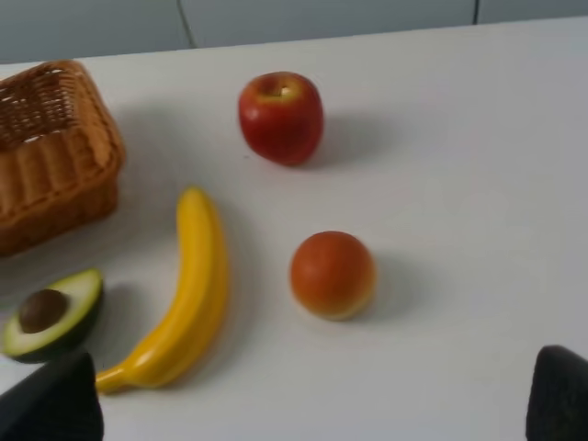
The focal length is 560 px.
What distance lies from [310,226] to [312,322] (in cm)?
9.2

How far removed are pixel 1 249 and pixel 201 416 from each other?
231 mm

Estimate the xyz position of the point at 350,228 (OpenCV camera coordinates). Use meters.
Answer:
(0.047, 0.006, 0.482)

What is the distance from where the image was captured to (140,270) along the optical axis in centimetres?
48.3

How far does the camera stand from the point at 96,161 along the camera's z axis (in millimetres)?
540

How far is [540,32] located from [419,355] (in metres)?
0.401

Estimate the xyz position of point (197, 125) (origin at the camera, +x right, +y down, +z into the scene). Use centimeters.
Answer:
(-10.2, -10.0, 58.2)

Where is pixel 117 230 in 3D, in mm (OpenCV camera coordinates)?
(-163, 8, 511)

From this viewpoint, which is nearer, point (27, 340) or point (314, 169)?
point (27, 340)

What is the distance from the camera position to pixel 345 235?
0.418m

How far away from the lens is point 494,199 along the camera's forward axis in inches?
18.99

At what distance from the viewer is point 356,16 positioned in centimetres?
75.5

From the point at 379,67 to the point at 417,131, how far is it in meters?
0.105

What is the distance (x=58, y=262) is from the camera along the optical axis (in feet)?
1.632

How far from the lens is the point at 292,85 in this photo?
499mm

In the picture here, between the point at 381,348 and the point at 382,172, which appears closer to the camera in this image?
the point at 381,348

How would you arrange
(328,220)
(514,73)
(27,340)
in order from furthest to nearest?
1. (514,73)
2. (328,220)
3. (27,340)

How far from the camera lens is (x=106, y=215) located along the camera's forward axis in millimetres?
521

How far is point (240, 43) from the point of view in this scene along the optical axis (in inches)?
31.82

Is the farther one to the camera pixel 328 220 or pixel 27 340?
pixel 328 220

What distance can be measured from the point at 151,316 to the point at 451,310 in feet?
0.778

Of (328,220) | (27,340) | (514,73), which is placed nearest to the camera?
(27,340)

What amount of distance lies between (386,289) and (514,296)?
95 mm
